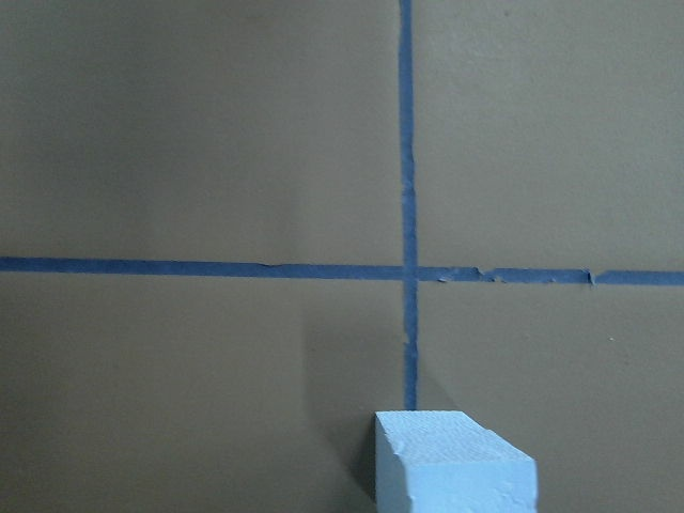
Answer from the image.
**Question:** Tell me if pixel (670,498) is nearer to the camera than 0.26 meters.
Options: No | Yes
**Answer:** No

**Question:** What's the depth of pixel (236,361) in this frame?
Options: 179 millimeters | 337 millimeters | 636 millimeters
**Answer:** 337 millimeters

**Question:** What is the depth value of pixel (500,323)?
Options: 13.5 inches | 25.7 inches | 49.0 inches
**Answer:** 13.5 inches

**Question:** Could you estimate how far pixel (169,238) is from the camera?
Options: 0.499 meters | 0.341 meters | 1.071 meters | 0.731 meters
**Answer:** 0.341 meters

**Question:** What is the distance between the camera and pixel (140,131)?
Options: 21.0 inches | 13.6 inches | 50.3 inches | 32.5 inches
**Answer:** 13.6 inches

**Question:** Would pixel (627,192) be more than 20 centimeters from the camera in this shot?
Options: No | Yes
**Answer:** Yes

